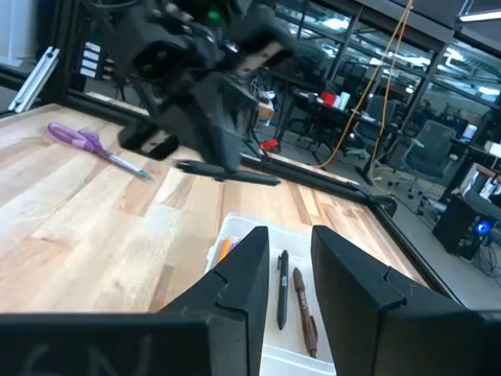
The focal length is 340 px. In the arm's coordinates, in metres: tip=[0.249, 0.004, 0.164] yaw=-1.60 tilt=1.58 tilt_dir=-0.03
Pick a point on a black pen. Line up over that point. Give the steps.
Black pen: pixel (283, 287)
Spot straight below the gripper: below the image
Gap right in the image ≈ 0.070 m
Gap up in the image ≈ 0.236 m
Image right, in the arm's axes = (cos(yaw), sin(yaw)) = (cos(-1.60), sin(-1.60)) = (-0.029, -1.000)
Image up, in the arm's axes = (-sin(yaw), cos(yaw)) = (1.000, -0.029)
Move = gap right * image right + gap up * image up = 0.070 * (-0.029, -1.000) + 0.236 * (1.000, -0.029) = (0.234, -0.077) m
New position = tip + move = (0.249, 0.004) + (0.234, -0.077) = (0.483, -0.073) m
Distance to move = sqrt(0.234^2 + (-0.077)^2) = 0.246 m
Lined up already (within 0.02 m)? 0.246 >= 0.02, so no
